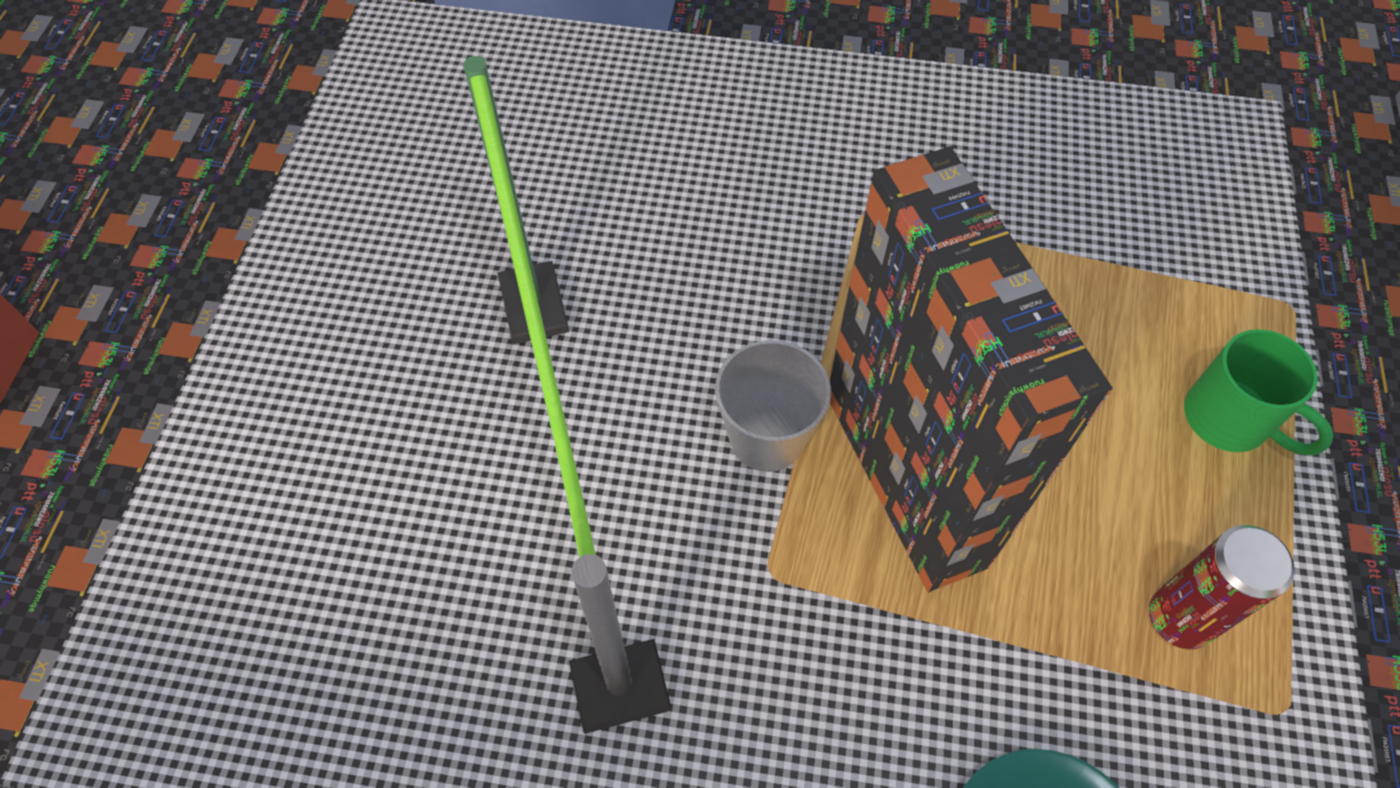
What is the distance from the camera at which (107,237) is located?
209.2 cm

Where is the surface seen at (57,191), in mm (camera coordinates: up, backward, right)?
(410, -2149, -1300)

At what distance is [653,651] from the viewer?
817mm

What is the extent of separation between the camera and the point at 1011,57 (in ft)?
7.64

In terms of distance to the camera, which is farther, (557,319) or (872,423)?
(557,319)

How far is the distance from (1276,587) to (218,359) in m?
0.88

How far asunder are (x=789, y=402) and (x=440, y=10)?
2.057 ft

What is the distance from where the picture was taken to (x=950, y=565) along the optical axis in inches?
31.73

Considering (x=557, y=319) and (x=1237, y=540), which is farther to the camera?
(x=557, y=319)

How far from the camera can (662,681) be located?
80.5 cm

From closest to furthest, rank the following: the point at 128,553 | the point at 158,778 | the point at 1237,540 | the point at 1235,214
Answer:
the point at 1237,540, the point at 158,778, the point at 128,553, the point at 1235,214

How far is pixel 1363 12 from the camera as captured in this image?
2.40 meters

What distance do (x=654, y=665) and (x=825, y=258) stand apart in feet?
1.39

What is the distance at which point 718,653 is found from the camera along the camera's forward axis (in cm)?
83.1

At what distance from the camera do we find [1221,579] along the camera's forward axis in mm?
729

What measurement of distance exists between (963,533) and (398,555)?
0.45m

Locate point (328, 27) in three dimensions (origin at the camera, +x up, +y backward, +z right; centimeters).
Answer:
(82.0, -237.8, -83.2)
